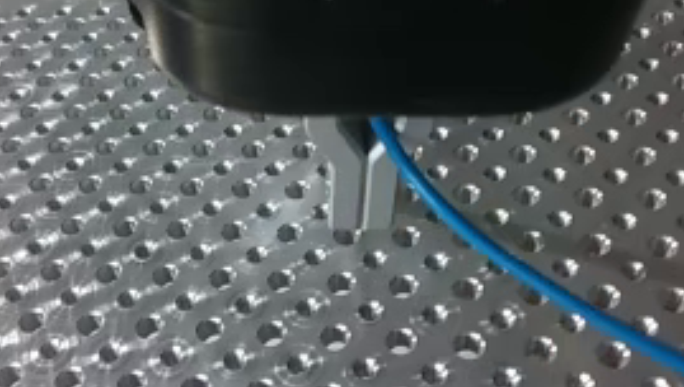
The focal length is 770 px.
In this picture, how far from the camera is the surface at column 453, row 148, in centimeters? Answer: 28.7 cm.
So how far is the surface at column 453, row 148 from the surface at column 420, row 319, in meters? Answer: 0.074 m.
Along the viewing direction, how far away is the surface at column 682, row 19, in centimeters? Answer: 32.5 cm.
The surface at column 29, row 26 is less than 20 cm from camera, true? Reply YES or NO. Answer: NO.
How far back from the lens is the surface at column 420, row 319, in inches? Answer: 9.5 in.
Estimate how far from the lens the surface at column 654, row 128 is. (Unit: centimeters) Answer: 28.6 cm.
